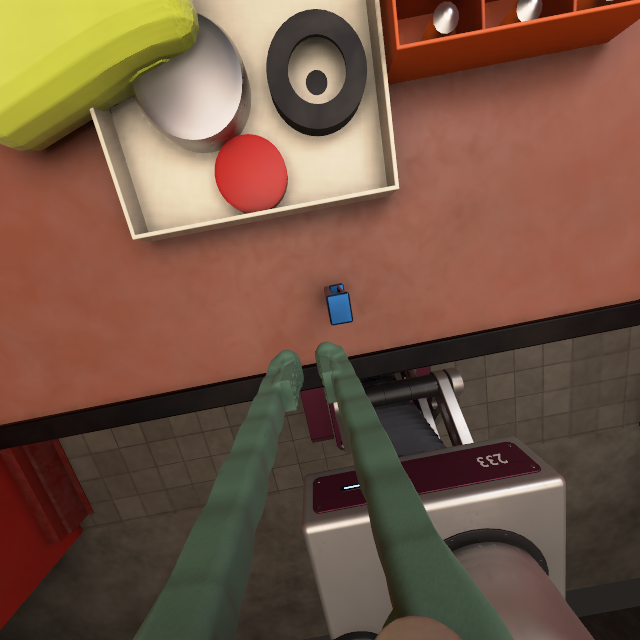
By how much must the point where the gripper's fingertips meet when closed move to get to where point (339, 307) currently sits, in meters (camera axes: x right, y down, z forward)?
(0.022, -0.039, 0.027)

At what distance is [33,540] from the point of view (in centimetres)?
116.9

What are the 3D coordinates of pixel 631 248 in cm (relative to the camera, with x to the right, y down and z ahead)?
(35.3, -8.1, 29.6)

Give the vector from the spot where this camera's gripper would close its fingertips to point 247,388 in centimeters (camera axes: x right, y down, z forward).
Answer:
(-7.9, 5.2, 13.9)

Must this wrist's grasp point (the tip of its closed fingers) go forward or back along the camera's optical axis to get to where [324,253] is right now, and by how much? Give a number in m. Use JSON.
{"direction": "forward", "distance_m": 0.115}

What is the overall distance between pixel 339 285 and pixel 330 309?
89 millimetres

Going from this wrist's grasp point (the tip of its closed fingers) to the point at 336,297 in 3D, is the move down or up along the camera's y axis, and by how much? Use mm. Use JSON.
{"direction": "up", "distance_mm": 47}

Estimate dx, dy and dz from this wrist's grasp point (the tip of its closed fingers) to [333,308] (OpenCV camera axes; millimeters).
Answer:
(17, -38, 27)

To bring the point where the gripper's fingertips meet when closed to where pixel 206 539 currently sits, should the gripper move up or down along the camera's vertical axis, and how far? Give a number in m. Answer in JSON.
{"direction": "down", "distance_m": 0.022}

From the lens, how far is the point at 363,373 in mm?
310

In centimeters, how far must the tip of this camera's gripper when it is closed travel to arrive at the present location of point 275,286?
14.5

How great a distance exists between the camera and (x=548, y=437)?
1.347 metres

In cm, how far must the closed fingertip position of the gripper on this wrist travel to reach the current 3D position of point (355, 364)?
14.7

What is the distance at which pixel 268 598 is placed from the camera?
153.6 centimetres

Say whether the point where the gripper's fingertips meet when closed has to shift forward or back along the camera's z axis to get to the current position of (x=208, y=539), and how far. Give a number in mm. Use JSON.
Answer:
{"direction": "back", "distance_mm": 110}

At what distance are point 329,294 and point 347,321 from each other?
0.025m

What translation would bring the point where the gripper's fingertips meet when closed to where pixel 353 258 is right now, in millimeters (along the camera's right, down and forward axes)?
(44, -97, 117)

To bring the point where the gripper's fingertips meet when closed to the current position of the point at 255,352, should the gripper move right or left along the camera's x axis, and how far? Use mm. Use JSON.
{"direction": "left", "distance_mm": 69}

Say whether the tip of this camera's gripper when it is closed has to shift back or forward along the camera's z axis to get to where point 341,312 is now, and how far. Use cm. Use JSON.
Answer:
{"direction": "forward", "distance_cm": 2.8}
